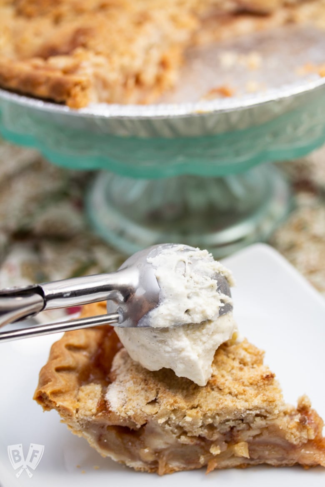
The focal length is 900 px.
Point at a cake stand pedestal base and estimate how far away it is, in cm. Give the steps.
Location: (189, 209)
Endpoints: (88, 213), (290, 206)
Apparent size = sqrt((290 - 88)**2 + (213 - 206)**2) = 202 px
Real size ~ 14.4 cm
Depth = focal length * real size / apparent size = 900 * 14.4 / 202 = 64.2 cm
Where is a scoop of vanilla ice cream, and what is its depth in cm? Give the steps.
Location: (183, 316)
Endpoints: (171, 368), (198, 249)
Apparent size = sqrt((198 - 171)**2 + (368 - 249)**2) = 122 px
Real size ~ 5.4 cm
Depth = focal length * real size / apparent size = 900 * 5.4 / 122 = 39.8 cm
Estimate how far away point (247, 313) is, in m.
0.48
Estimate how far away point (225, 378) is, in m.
0.41
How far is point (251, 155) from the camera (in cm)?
54.4
